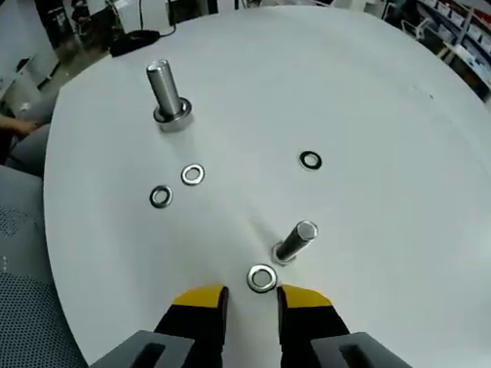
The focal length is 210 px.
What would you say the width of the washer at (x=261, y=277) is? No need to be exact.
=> About 2 cm
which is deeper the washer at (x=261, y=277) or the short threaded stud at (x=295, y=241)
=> The washer
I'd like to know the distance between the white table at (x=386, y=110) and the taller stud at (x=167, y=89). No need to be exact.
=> About 25 cm
